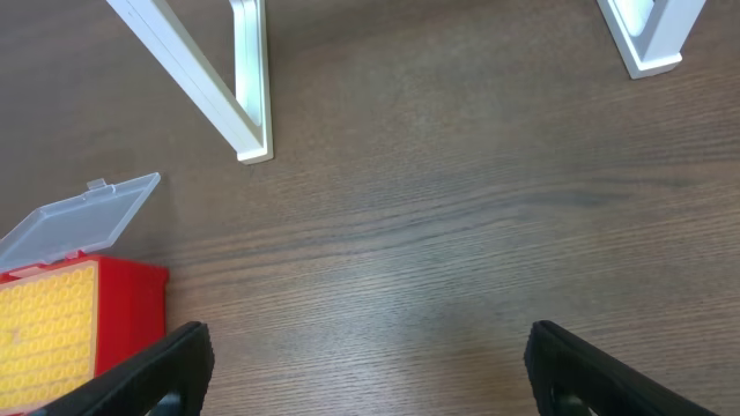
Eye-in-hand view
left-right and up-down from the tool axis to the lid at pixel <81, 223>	Left 0.247 metres, down 0.087 metres
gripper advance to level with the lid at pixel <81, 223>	0.198 metres
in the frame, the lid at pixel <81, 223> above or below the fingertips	Above
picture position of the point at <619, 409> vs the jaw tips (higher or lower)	Lower
